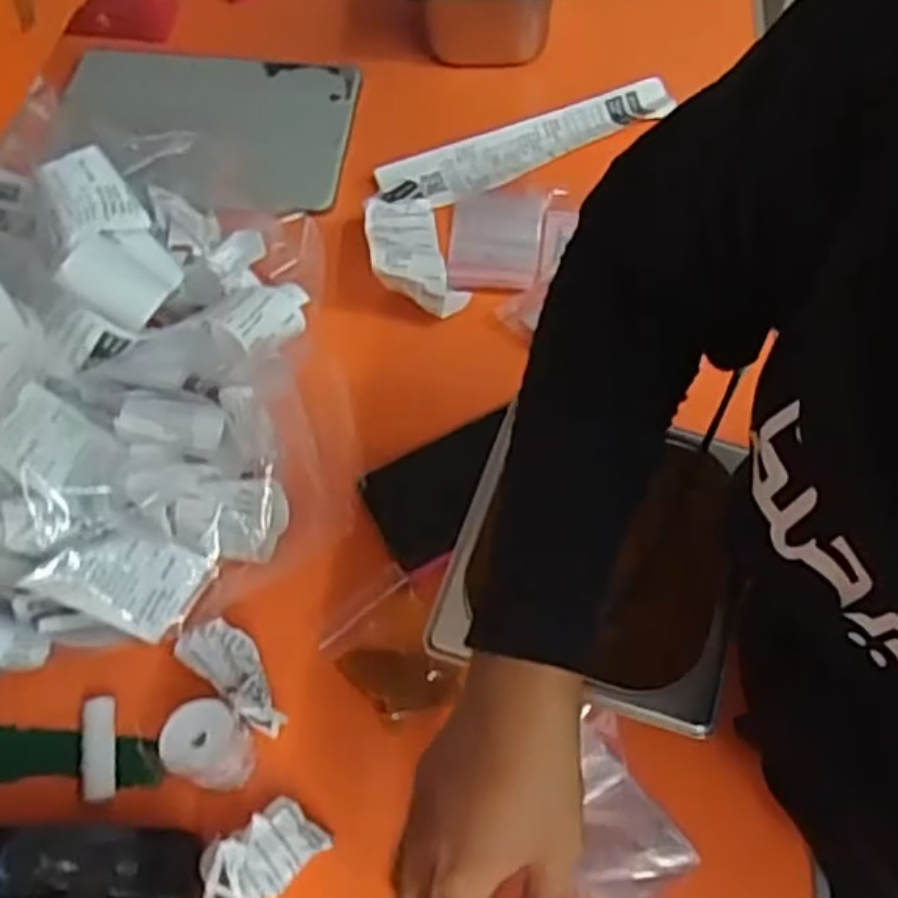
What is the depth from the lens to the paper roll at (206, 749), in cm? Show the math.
Edges: (156, 744), (253, 744)
True span across the line of sight: about 5.6 cm
Apparent span = 253 - 156 = 97 px
Focal length: about 880 px
Distance from the camera = focal length * true span / apparent span = 880 * 5.6 / 97 = 50.8 cm
